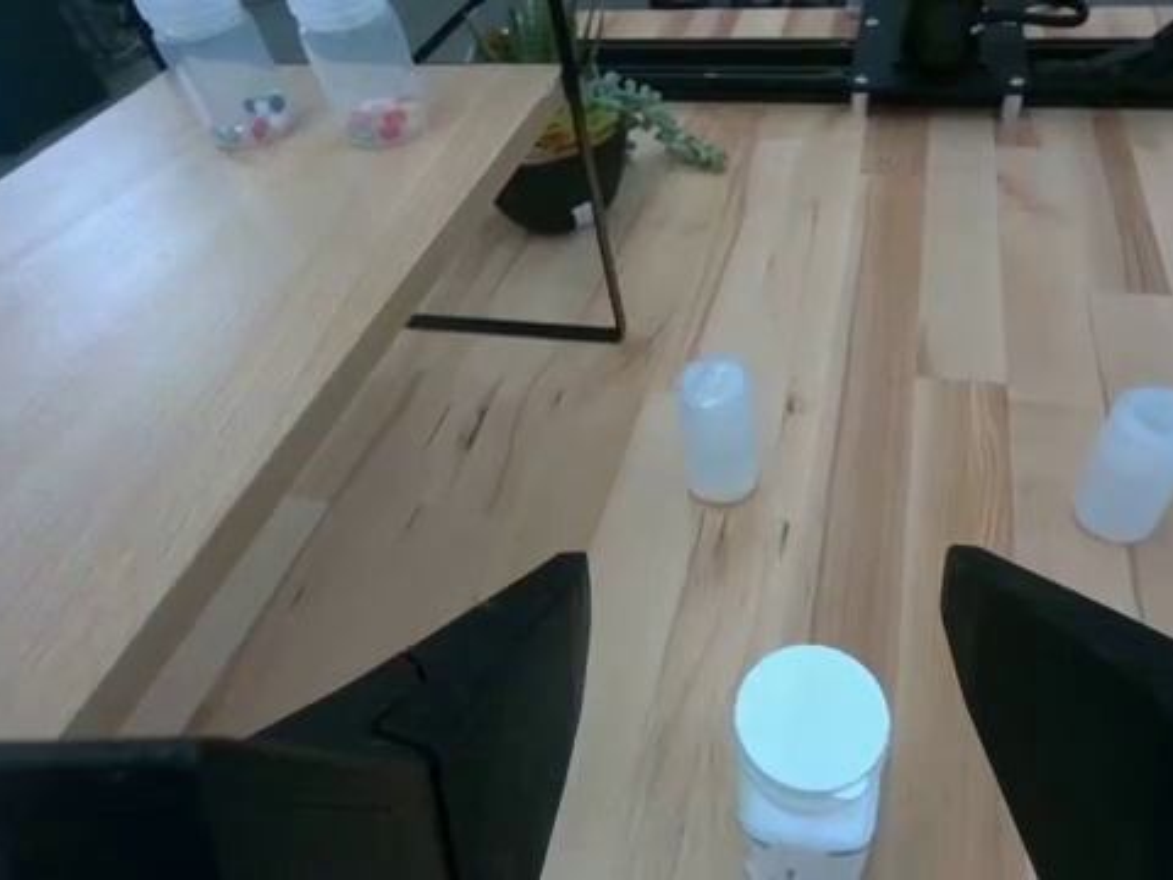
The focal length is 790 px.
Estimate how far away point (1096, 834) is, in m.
0.073
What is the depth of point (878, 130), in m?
0.574
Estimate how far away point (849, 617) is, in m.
0.314
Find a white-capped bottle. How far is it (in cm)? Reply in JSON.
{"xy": [812, 744], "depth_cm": 19.6}
